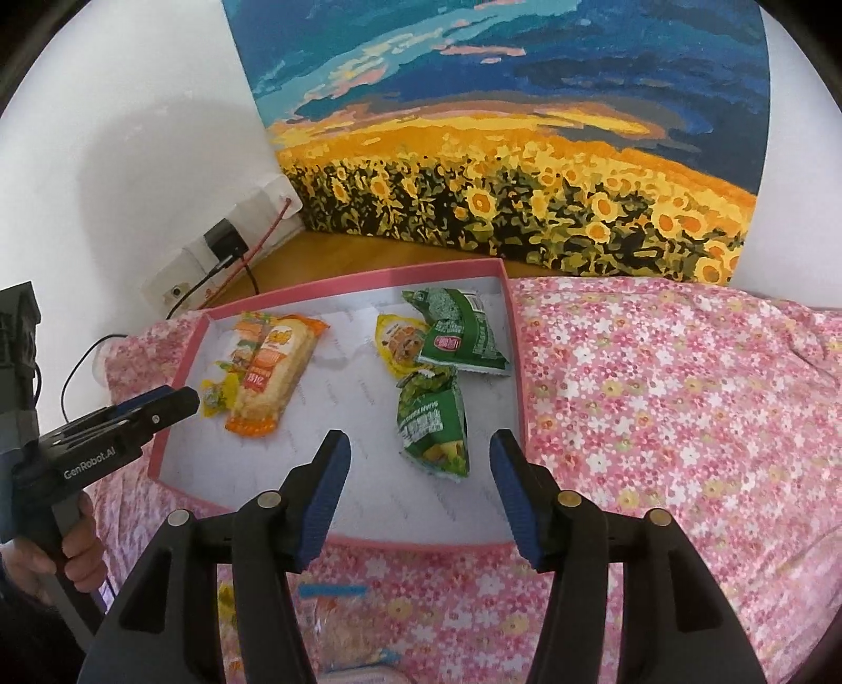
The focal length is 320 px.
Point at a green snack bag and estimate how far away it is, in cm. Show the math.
Pixel: (431, 409)
Endpoints: (427, 368), (435, 474)
Span in pixels = sqrt((435 - 427)**2 + (474 - 368)**2) = 106 px
Actual span ~ 5.3 cm
Distance from the camera = focal length * actual span / span in pixels = 320 * 5.3 / 106 = 16.0 cm
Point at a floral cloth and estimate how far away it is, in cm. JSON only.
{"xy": [694, 400], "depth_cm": 14.8}
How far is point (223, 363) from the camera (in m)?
0.24
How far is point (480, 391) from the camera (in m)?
0.19
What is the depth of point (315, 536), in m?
0.07
